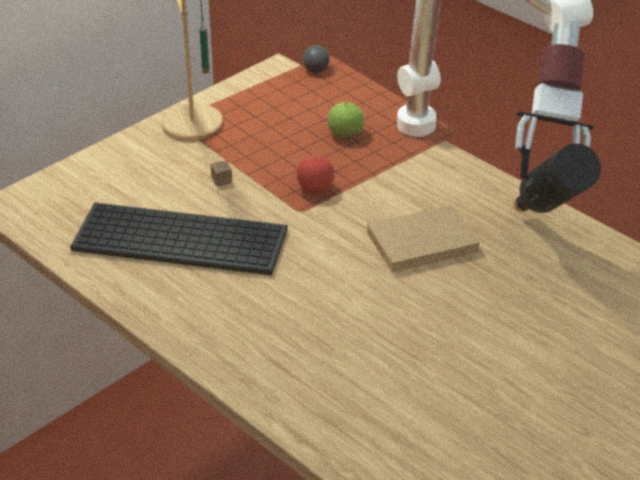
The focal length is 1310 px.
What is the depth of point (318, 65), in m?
2.714
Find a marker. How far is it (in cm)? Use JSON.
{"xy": [204, 48], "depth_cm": 231.9}
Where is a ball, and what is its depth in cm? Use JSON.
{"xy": [315, 59], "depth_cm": 270.8}
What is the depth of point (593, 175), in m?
2.053
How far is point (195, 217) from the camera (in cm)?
233.1
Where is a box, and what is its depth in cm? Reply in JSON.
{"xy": [422, 238], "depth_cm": 227.4}
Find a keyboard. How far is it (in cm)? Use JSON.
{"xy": [181, 238], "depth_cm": 228.4}
